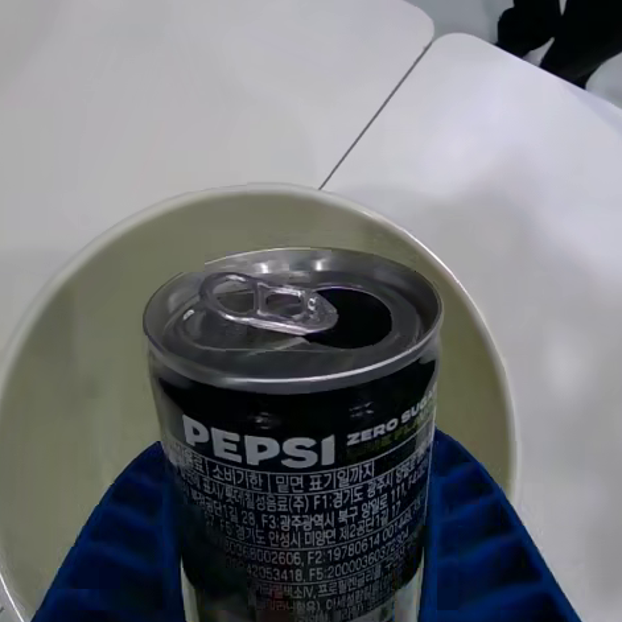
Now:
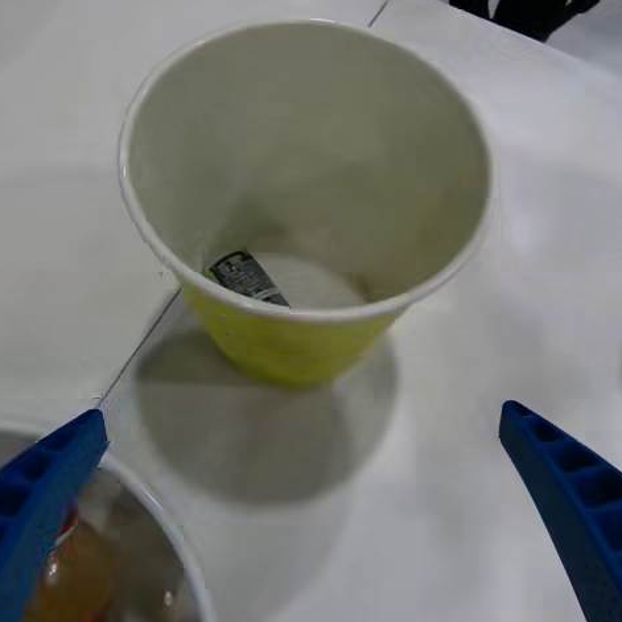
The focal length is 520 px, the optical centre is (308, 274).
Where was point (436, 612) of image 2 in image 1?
out of view
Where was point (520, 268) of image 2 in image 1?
[553, 418]
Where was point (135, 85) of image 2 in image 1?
[120, 145]
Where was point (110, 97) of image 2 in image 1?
[89, 160]
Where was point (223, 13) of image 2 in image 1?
[232, 54]
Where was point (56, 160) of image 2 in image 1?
[20, 240]
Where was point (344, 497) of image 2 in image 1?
out of view
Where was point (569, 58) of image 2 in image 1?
out of view
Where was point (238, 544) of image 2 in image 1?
out of view
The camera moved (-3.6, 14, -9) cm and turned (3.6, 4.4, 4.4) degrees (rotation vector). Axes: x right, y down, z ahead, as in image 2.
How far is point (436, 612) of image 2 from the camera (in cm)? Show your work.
In image 1: out of view, so can't triangulate
Depth ≈ 38.7 cm
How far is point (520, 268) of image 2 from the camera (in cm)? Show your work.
In image 1: (553, 418)
Lens distortion: small
Without the rotation = (553, 418) rotated by (-3.6, -4.4, -4.4) degrees = (521, 431)
Disparity in y = 431 − 268 = 163 px
Pixels from centre = 431 − 274 = 157 px
Depth = (focal length × move down − pixels from centre × move ahead) / disparity = (520 × 14 − 157 × (-9)) / 163 = (7280 − (-1413)) / 163 = 8693 / 163 = 53.3 cm
